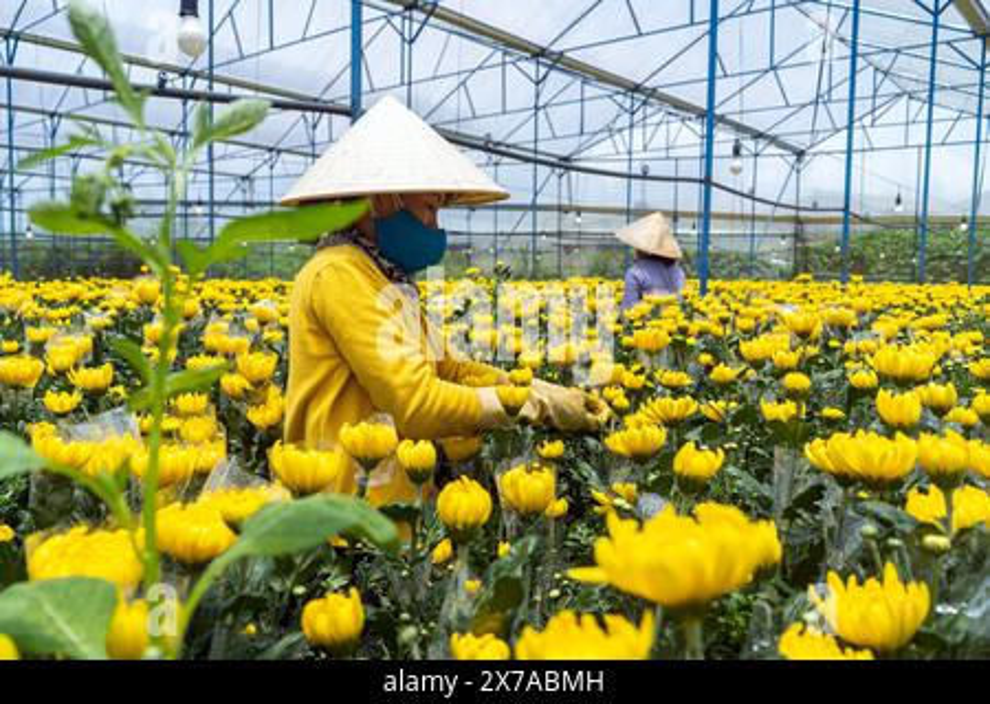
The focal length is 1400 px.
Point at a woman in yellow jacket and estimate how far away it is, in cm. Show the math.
Location: (379, 300)
Edge pixels: (370, 111), (405, 493)
Size in pixels = sqrt((405 - 370)**2 + (493 - 111)**2) = 384 px
Real size ~ 70.9 cm
Depth = focal length * real size / size in pixels = 1400 * 70.9 / 384 = 258.5 cm
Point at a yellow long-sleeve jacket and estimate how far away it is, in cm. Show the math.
Location: (370, 361)
Edge pixels: (293, 287), (449, 436)
Size in pixels = sqrt((449 - 293)**2 + (436 - 287)**2) = 216 px
Real size ~ 39.8 cm
Depth = focal length * real size / size in pixels = 1400 * 39.8 / 216 = 258.0 cm
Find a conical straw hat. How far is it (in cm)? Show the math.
Location: (392, 163)
Edge pixels: (317, 161), (507, 192)
Size in pixels = sqrt((507 - 317)**2 + (192 - 161)**2) = 193 px
Real size ~ 35.0 cm
Depth = focal length * real size / size in pixels = 1400 * 35.0 / 193 = 253.9 cm
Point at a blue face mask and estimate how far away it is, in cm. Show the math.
Location: (410, 240)
Edge pixels: (375, 225), (443, 256)
Size in pixels = sqrt((443 - 375)**2 + (256 - 225)**2) = 75 px
Real size ~ 14.7 cm
Depth = focal length * real size / size in pixels = 1400 * 14.7 / 75 = 274.4 cm
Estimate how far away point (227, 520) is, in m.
1.63
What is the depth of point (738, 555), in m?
1.39
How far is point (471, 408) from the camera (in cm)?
253.4
